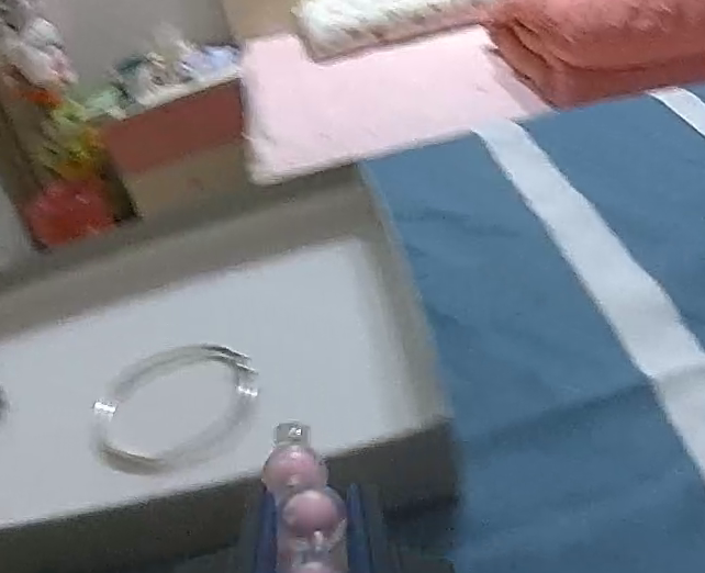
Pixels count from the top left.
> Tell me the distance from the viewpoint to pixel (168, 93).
1.90 m
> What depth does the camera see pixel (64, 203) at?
1.95 m
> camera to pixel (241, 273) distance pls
0.35 m
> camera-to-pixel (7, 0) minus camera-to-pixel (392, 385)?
1.50 m
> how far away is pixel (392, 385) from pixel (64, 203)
1.95 m
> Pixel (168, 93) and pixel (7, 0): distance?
0.62 m
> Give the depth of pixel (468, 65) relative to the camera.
1.45 m
